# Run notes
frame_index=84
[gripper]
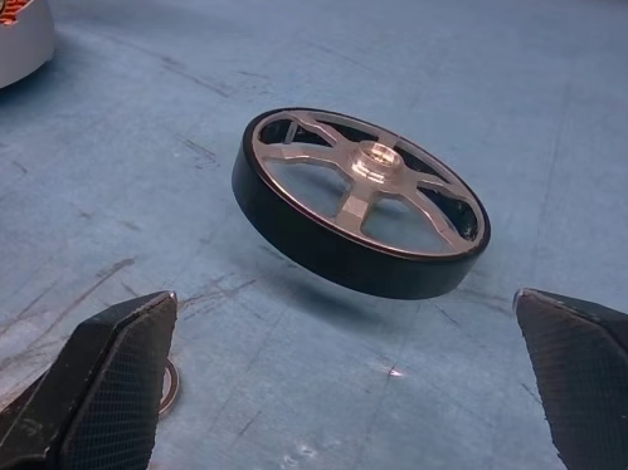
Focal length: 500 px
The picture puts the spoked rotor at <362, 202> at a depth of 14.9cm.
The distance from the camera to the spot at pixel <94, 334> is 7.4cm.
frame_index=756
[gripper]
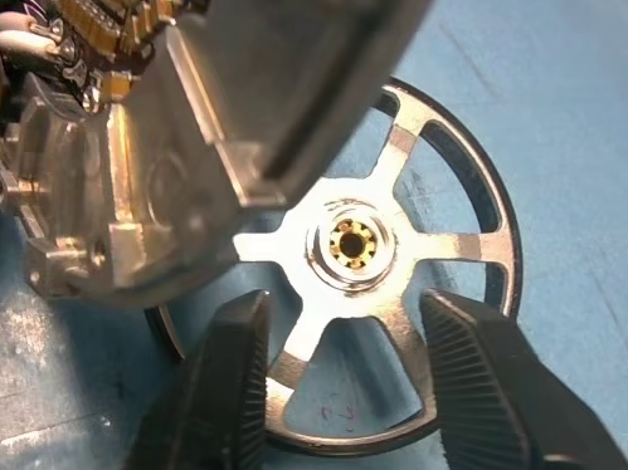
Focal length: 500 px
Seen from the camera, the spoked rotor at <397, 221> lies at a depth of 11.4cm.
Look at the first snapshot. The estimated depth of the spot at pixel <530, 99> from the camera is 27.6cm.
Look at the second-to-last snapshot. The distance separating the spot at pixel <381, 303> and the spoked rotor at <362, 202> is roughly 3.9cm.
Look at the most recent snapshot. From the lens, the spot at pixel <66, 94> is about 7.0cm away.
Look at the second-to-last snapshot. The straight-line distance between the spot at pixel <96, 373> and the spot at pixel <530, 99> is 27.3cm.
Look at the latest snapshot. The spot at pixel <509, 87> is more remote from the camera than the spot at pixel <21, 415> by 13.3cm.
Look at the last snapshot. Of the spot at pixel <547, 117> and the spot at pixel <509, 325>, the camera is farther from the spot at pixel <547, 117>.
